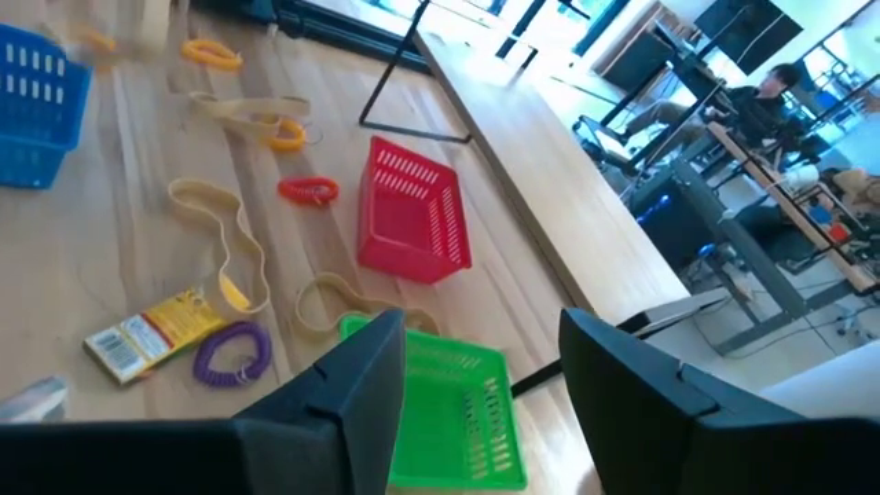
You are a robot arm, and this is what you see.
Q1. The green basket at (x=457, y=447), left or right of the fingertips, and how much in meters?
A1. Estimate: 0.005 meters to the left.

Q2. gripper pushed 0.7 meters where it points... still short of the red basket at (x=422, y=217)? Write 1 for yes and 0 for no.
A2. 0

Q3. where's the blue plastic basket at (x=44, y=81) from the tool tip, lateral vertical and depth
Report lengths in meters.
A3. Move the gripper 0.329 meters to the left, 0.055 meters up and 0.272 meters forward.

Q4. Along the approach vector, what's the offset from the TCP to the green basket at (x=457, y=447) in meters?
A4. Estimated 0.199 meters.

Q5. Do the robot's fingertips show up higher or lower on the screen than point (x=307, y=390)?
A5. In the photo, the robot's fingertips appear higher than point (x=307, y=390).

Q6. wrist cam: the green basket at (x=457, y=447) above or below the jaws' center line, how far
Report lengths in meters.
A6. 0.239 meters down relative to the gripper axis.

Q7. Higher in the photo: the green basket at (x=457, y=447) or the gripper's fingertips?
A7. The gripper's fingertips are higher in the photo.

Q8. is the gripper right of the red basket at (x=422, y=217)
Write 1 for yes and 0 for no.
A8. 1

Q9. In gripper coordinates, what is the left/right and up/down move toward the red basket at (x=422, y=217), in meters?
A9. The in-plane displacement from the gripper axis to the red basket at (x=422, y=217) amounts to 0.045 meters to the left and 0.103 meters down.

